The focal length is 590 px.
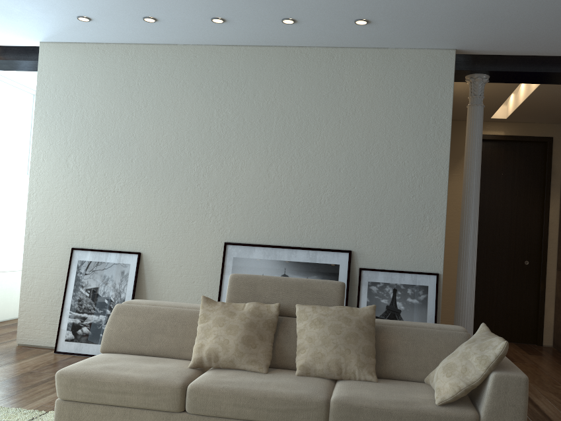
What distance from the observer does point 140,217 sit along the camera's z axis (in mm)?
5640

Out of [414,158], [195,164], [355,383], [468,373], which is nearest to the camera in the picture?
[468,373]

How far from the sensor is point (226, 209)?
5.50m

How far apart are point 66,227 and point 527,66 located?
4638mm

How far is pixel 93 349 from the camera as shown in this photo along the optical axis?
17.9 feet

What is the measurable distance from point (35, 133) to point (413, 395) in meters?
4.52

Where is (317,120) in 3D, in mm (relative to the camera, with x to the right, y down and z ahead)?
(341, -827, 5406)

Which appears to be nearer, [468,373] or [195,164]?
[468,373]

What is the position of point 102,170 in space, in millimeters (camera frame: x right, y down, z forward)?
(-1717, -389, 5736)

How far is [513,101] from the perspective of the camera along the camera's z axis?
7.40 meters

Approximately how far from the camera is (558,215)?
25.4ft

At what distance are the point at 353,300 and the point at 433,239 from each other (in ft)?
2.93

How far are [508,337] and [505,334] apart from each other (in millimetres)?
61

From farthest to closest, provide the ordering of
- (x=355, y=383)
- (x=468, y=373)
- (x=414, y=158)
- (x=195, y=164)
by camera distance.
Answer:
(x=195, y=164)
(x=414, y=158)
(x=355, y=383)
(x=468, y=373)

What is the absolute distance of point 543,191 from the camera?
7869 mm

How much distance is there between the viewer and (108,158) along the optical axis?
226 inches

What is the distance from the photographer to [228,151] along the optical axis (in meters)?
5.53

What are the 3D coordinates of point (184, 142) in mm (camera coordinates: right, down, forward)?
(-909, -646, 5613)

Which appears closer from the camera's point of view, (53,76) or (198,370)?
(198,370)

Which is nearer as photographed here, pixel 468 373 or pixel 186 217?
pixel 468 373

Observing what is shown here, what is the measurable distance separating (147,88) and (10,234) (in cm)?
337

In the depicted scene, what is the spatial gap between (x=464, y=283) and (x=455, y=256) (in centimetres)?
254

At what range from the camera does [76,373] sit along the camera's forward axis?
3324 millimetres
